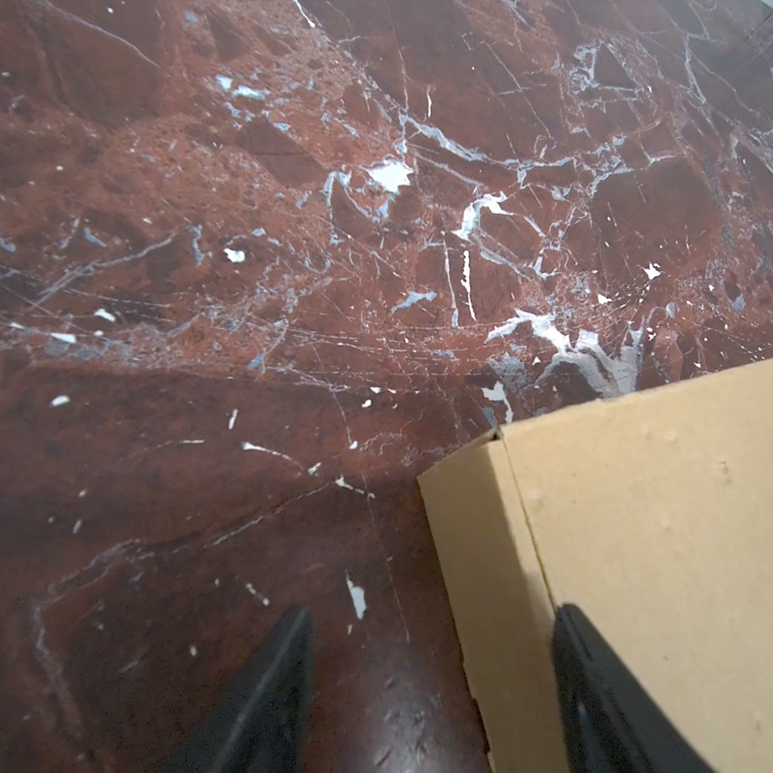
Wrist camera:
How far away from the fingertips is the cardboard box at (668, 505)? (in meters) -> 0.075
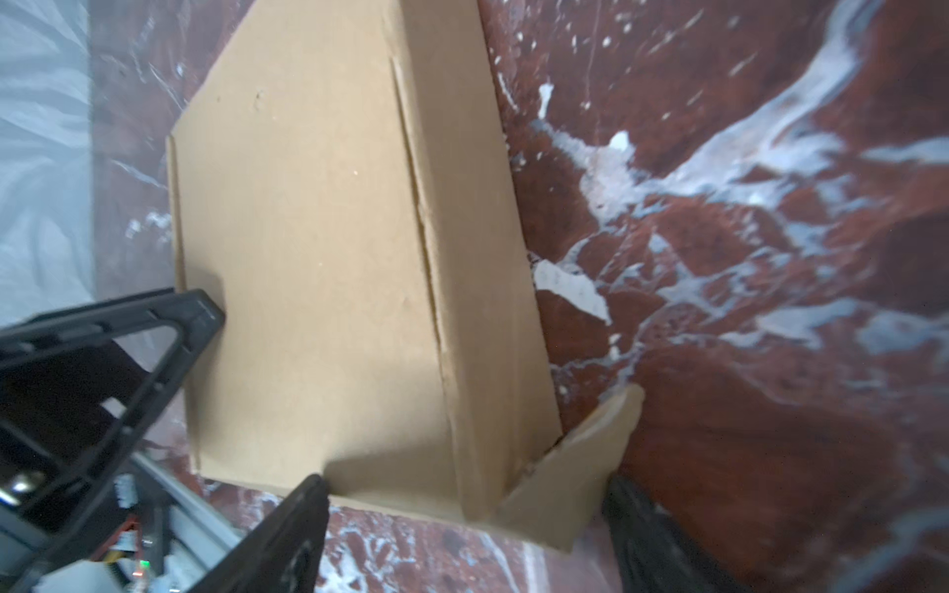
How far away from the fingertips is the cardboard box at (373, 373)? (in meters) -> 0.041
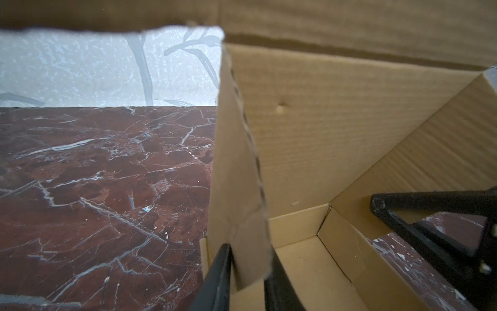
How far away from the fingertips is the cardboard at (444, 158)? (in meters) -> 0.143
